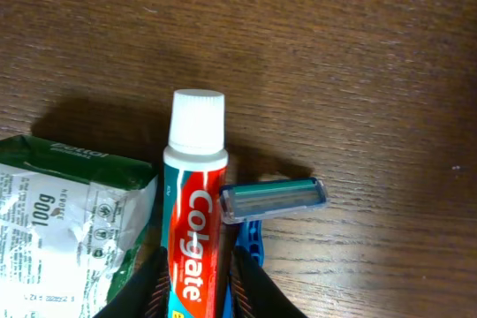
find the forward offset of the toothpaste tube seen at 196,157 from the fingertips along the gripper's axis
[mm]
9mm.
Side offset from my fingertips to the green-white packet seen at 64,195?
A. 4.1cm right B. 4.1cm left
B
